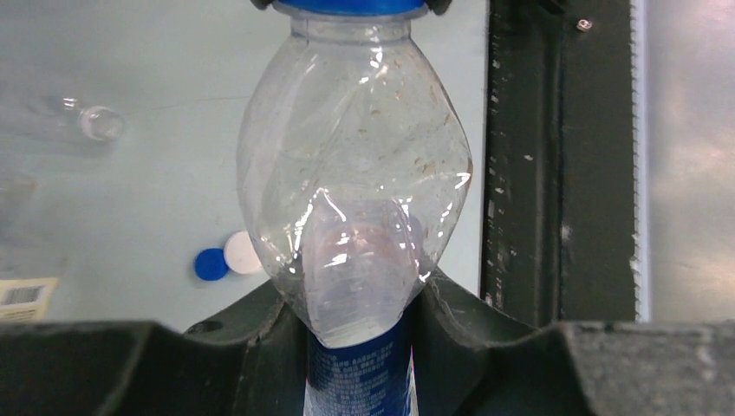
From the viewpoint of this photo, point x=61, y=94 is 15.1in away.
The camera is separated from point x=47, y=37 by 15.6in.
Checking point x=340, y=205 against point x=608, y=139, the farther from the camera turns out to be point x=608, y=139.
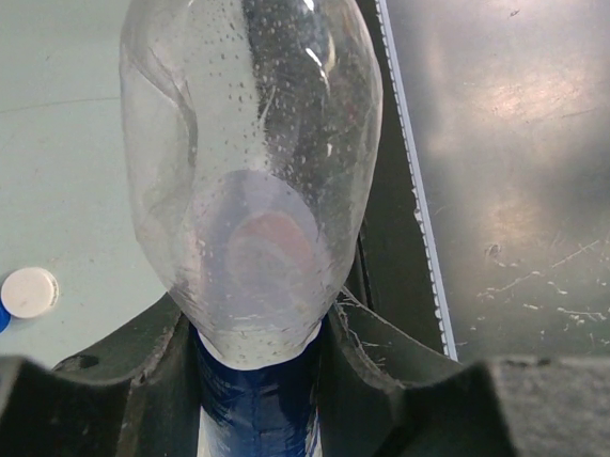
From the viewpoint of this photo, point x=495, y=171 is 17.4in away.
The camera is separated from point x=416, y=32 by 17.3in.
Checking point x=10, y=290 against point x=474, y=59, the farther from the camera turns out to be point x=474, y=59.
